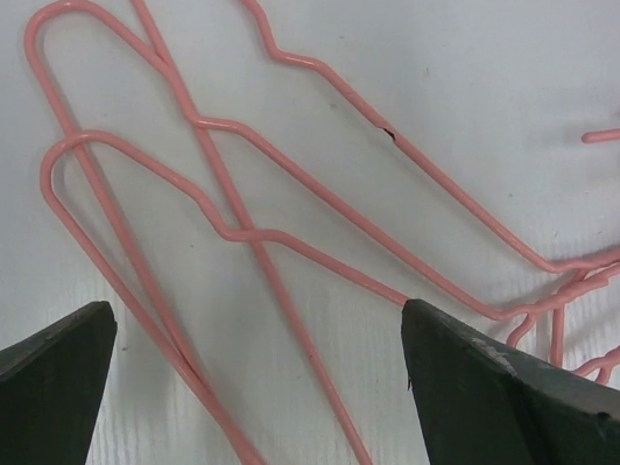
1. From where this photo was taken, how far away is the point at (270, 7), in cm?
21.1 cm
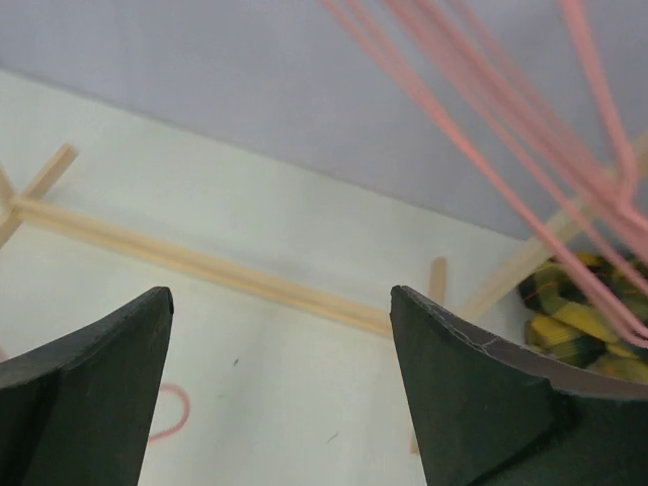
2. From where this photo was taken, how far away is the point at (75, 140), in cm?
67.4 cm
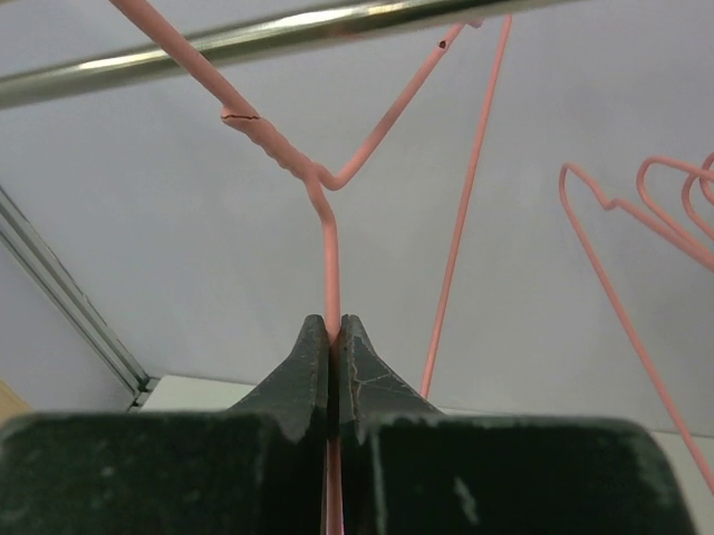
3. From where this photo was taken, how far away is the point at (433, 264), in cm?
51.1 cm
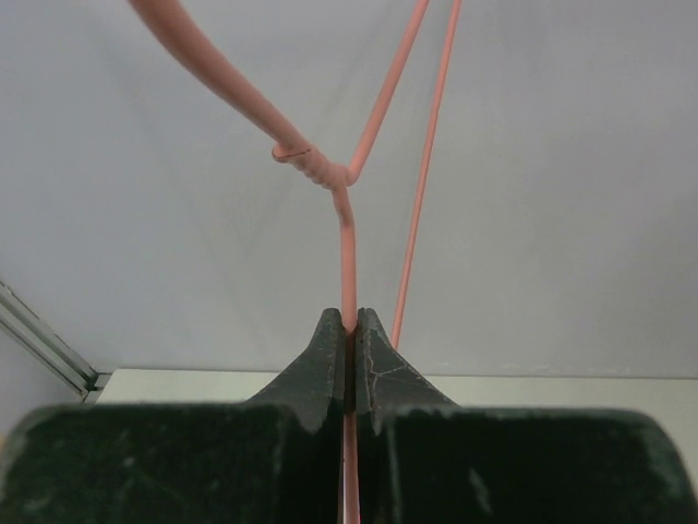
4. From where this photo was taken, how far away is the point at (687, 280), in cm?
43.5 cm
